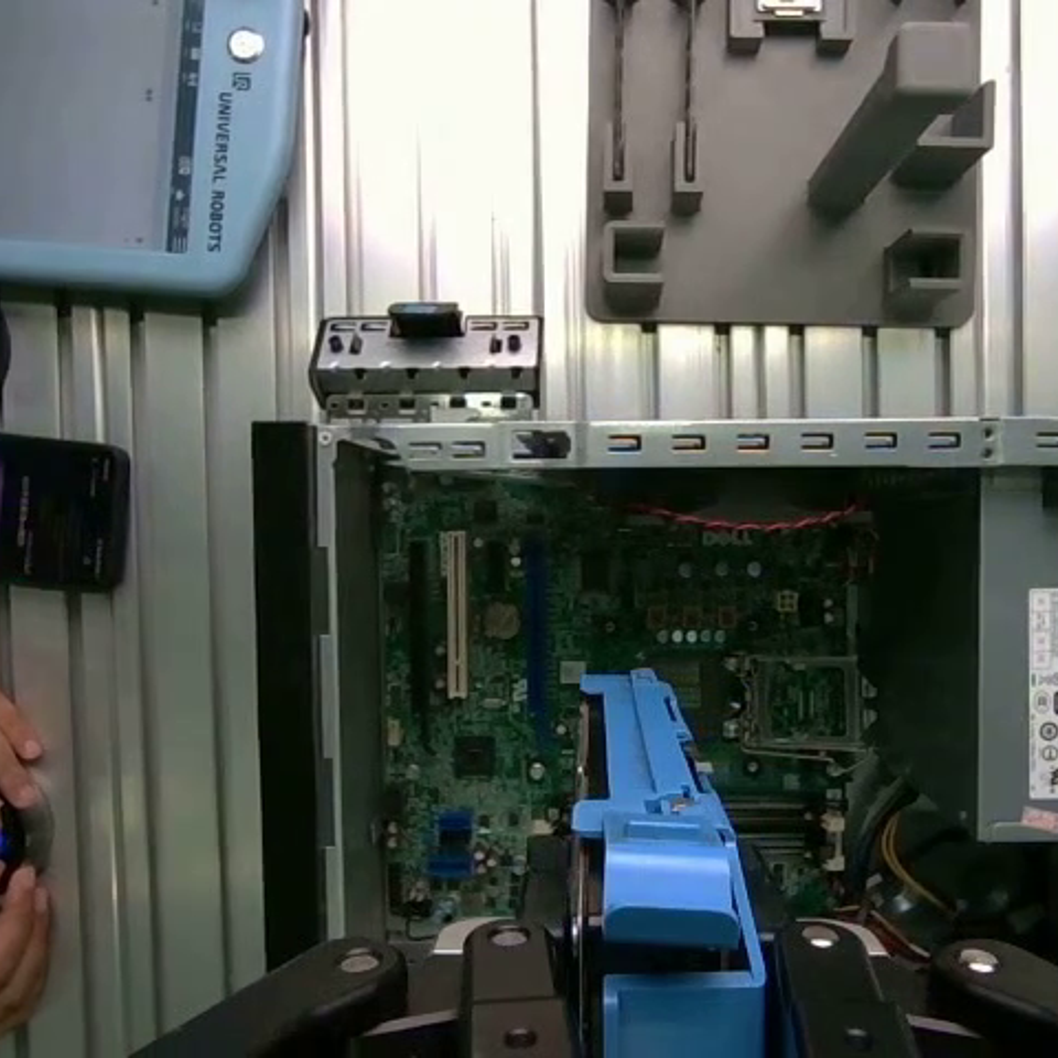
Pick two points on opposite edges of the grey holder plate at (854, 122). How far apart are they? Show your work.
True size ≈ 19.7 cm
Edges: (589, 158), (974, 164)
Apparent size = √((974 - 589)² + (164 - 158)²) = 385 px
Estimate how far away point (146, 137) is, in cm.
43.8
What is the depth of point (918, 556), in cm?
37.7
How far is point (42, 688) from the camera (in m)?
0.479
